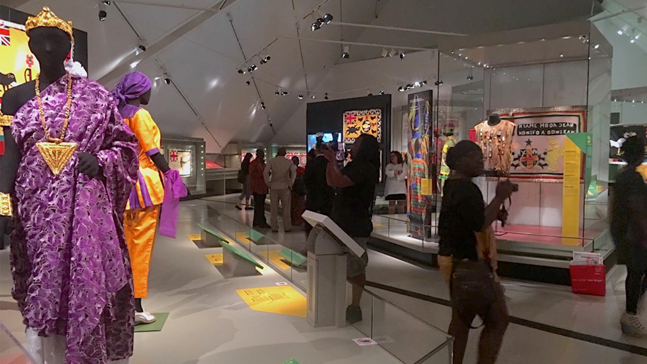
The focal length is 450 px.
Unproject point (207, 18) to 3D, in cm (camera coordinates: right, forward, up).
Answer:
(-186, 717, 261)

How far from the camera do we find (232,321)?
303 centimetres

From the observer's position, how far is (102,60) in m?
6.60

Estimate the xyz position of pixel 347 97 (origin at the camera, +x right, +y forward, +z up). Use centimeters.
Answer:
(60, 1101, 208)

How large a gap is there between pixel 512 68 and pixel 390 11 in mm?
2549

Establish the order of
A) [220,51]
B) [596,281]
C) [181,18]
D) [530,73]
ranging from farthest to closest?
[220,51] → [181,18] → [530,73] → [596,281]

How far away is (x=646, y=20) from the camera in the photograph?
3.95m

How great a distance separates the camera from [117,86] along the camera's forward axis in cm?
274

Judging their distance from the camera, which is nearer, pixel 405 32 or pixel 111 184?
pixel 111 184

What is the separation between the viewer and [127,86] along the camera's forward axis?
2.66m

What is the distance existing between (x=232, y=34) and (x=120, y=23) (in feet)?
8.19

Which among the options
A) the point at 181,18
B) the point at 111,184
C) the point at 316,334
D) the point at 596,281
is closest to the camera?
the point at 111,184

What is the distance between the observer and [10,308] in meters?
3.08

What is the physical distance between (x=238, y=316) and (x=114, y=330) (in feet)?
4.66

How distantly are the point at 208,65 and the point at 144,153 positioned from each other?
6619 mm

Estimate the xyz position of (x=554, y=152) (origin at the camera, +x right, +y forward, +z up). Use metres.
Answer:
(3.02, 5.85, 0.39)

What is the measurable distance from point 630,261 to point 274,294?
105 inches

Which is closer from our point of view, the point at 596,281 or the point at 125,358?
the point at 125,358

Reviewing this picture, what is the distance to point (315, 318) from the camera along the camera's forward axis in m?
2.91

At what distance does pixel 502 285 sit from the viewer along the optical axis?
215 centimetres

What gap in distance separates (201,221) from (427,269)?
13.7 feet

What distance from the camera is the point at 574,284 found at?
14.1 feet

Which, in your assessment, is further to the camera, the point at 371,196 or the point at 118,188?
the point at 371,196
